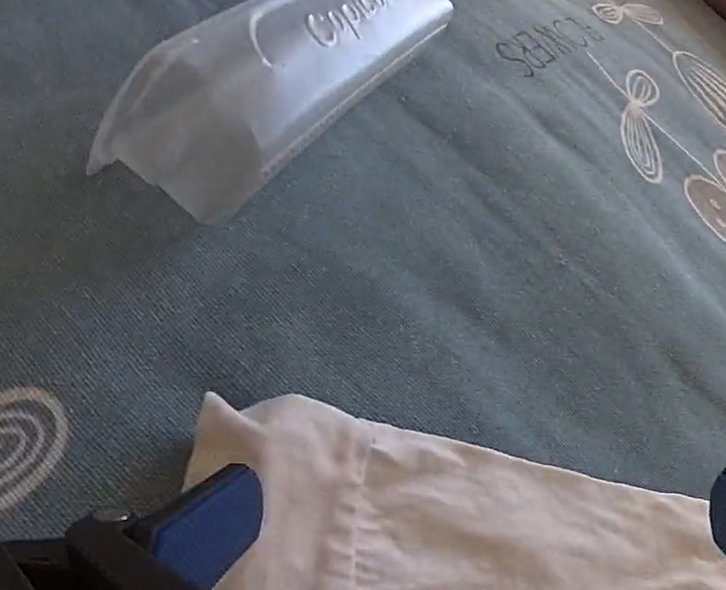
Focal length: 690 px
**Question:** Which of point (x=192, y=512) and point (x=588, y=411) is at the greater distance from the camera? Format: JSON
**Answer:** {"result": "point (x=588, y=411)"}

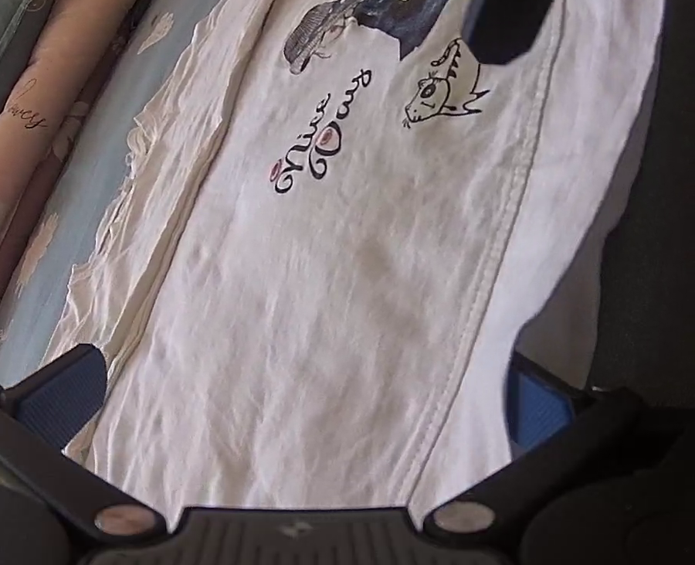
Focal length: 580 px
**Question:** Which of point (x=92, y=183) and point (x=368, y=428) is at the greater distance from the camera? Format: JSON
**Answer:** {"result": "point (x=92, y=183)"}

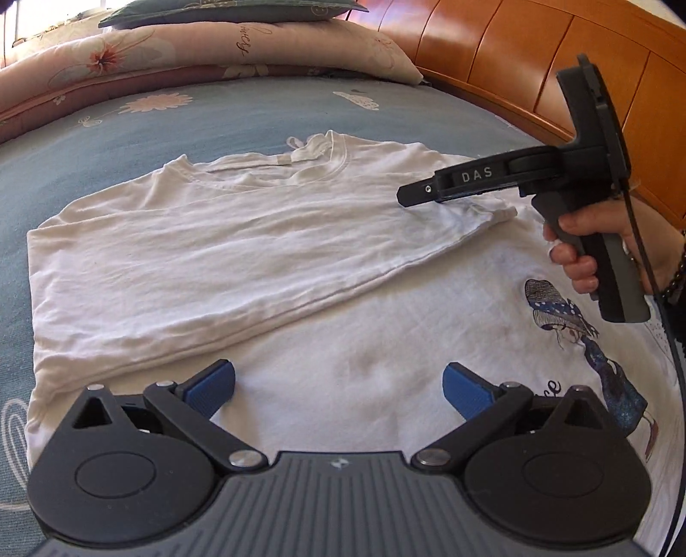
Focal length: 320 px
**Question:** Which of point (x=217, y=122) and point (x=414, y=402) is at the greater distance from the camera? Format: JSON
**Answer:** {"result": "point (x=217, y=122)"}

